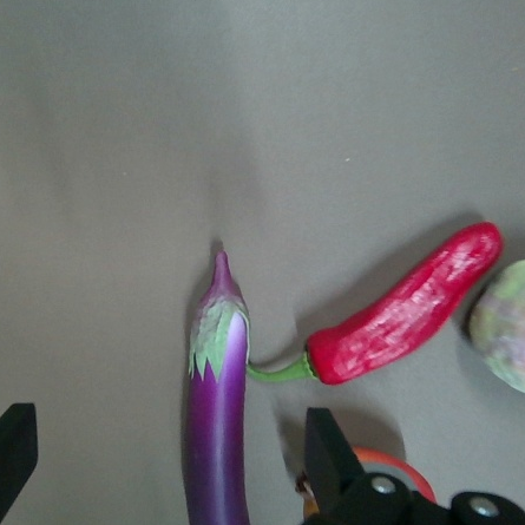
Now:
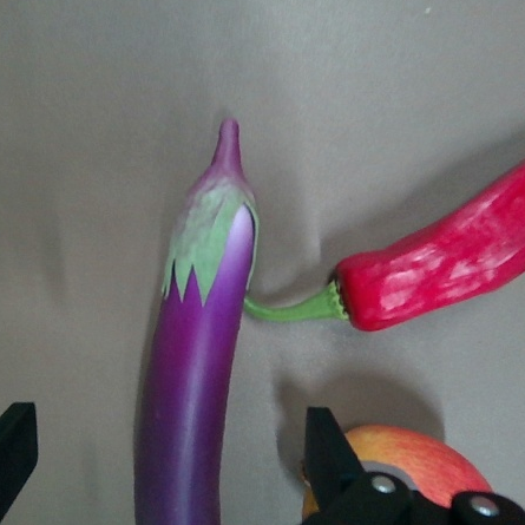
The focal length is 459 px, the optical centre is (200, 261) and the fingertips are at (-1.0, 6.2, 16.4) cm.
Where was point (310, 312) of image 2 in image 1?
[292, 374]
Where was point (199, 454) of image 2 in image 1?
[228, 481]
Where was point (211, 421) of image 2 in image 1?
[234, 458]
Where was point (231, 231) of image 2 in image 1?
[230, 332]
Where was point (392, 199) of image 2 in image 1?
[341, 288]
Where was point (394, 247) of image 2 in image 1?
[343, 325]
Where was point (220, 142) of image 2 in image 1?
[215, 268]
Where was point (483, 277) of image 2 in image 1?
[403, 345]
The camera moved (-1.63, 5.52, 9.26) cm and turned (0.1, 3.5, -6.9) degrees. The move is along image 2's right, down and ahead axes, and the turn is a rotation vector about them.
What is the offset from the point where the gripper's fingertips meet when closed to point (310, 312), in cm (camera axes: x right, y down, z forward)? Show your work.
Same point in image 1: (292, 374)
Lens distortion: small
With the camera's turn undone = (292, 374) rotated by (-0.1, -3.5, 6.9) degrees = (249, 382)
Parallax in y = 382 − 312 = 70 px
Pixels from centre = 382 − 261 = 121 px
Depth = (focal length × move down − pixels from centre × move ahead) ÷ parallax = (459 × 5.52 − 121 × 9.26) ÷ 70 = (2533.68 − 1120.46) ÷ 70 = 1413.22 ÷ 70 = 20.2 cm
Right of the camera = (x − centre x) × depth ÷ focal length = (310 − 200) × 20.2 ÷ 459 = 4.8 cm
Down from the camera = (y − centre y) × depth ÷ focal length = (312 − 261) × 20.2 ÷ 459 = 2.2 cm
From the fingertips = (right, down, depth) − fingertips = (4.8, 2.2, 20.2) − (-1.0, 6.2, 16.4) = (5.8, -4.0, 3.8) cm
Is that point where the fingertips would close? no
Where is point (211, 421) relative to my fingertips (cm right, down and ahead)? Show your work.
Same point in image 1: (234, 458)
Lens distortion: small
With the camera's turn undone = (234, 458) rotated by (-0.1, -3.5, 6.9) degrees = (182, 460)
Parallax in y = 460 − 421 = 39 px
Pixels from centre = 460 − 261 = 199 px
Depth = (focal length × move down − pixels from centre × move ahead) ÷ parallax = (459 × 5.52 − 199 × 9.26) ÷ 39 = (2533.68 − 1842.74) ÷ 39 = 690.94 ÷ 39 = 17.7 cm
Right of the camera = (x − centre x) × depth ÷ focal length = (211 − 200) × 17.7 ÷ 459 = 0.4 cm
Down from the camera = (y − centre y) × depth ÷ focal length = (421 − 261) × 17.7 ÷ 459 = 6.2 cm
From the fingertips = (right, down, depth) − fingertips = (0.4, 6.2, 17.7) − (-1.0, 6.2, 16.4) = (1.4, 0.0, 1.3) cm
Is that point where the fingertips would close? maybe
